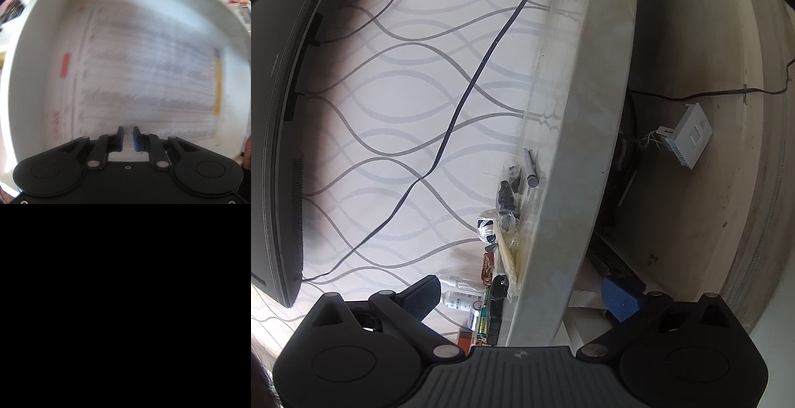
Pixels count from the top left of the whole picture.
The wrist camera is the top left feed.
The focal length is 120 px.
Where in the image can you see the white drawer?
(31, 78)

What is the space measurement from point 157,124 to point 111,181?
126mm

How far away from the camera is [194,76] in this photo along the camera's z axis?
0.600 feet

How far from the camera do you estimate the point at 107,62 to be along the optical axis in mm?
148

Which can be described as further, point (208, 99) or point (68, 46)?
point (208, 99)

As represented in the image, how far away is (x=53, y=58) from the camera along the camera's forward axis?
5.07 inches

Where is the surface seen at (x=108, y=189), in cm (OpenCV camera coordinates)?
(-0.9, 4.1, 4.2)

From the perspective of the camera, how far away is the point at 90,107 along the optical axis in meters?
0.143

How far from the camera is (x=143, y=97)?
15.7 centimetres

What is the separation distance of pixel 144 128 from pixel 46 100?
0.466ft

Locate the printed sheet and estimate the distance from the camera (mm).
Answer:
(141, 78), 156 mm

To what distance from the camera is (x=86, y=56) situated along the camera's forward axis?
138 mm

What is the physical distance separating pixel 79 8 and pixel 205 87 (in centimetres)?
26.6

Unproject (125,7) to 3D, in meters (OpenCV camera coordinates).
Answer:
(-0.005, -0.158, 0.151)

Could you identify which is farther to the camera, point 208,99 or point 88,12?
point 208,99

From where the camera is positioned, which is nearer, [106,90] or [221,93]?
[106,90]

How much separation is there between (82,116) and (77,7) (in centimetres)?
17.7

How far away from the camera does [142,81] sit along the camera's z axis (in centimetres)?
15.6

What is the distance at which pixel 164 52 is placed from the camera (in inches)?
6.60
